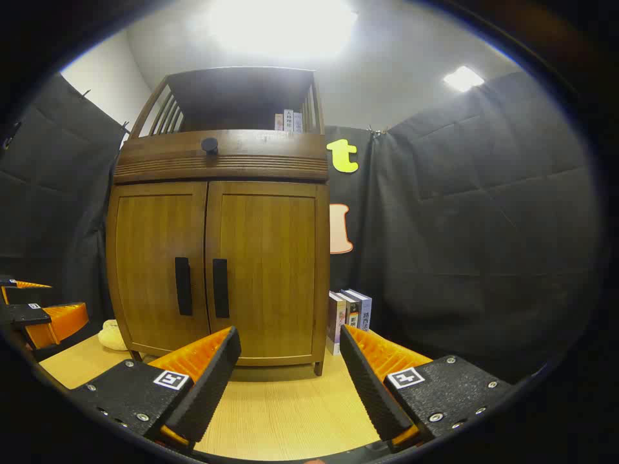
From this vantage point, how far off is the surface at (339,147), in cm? ~138.6 centimetres
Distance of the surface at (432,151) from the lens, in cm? ~77.5 centimetres
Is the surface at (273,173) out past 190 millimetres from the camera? yes
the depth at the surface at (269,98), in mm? ~733 millimetres
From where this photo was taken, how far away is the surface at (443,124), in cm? ~69.7 centimetres
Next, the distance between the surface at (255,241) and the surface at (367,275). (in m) ~0.803 metres
